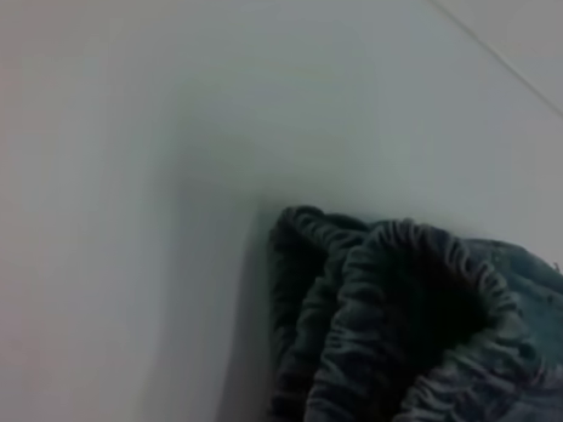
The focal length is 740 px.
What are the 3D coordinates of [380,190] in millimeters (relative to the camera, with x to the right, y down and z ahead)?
(39, -8, 296)

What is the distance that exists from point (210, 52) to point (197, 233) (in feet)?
0.230

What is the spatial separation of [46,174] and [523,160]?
266 millimetres

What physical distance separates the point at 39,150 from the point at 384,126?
6.28 inches

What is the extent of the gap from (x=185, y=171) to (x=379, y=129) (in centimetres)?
10.9

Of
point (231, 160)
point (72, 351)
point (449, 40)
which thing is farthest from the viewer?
point (449, 40)

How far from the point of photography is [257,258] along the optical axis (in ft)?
0.788

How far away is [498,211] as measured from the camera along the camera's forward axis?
1.155ft

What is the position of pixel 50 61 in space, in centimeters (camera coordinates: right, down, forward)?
(-6.7, -4.3, 21.1)

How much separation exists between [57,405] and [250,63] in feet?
0.468

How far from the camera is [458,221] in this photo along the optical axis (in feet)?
1.072

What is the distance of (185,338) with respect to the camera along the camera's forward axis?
21.1 cm

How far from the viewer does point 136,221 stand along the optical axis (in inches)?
8.37

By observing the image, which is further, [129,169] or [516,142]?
[516,142]

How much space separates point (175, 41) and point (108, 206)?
0.231 feet

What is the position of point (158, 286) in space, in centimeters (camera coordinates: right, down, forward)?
(-3.5, 2.2, 21.0)

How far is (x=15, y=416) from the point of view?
17.2 centimetres

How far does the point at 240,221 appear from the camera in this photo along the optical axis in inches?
9.45

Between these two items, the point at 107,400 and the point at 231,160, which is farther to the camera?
the point at 231,160

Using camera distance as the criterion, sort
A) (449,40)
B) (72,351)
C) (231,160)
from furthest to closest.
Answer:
(449,40), (231,160), (72,351)

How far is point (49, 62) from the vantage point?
0.210 m

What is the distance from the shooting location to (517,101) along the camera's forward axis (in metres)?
0.407

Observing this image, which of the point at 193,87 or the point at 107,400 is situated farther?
the point at 193,87
